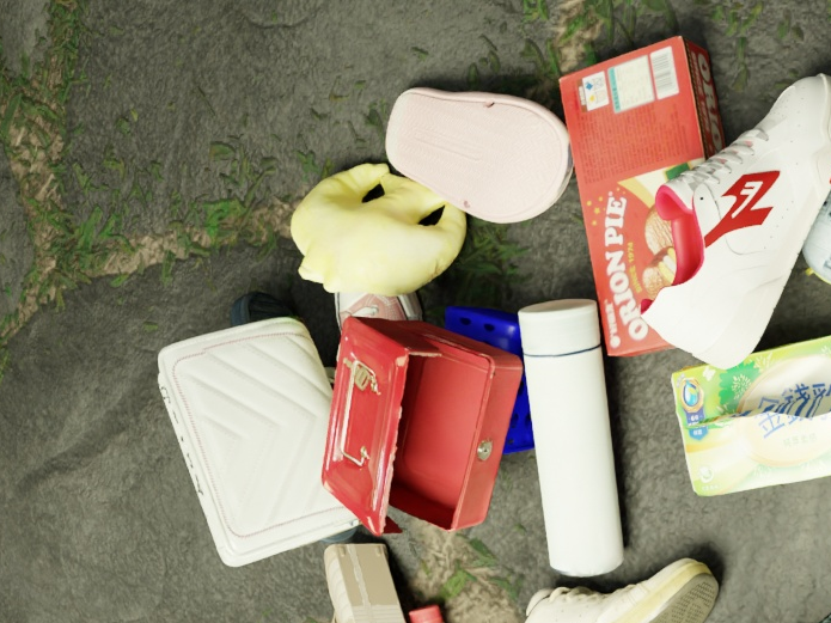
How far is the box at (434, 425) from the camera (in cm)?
91.0
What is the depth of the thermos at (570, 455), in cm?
92.5
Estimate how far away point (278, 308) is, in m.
1.043
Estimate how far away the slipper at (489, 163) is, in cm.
97.5
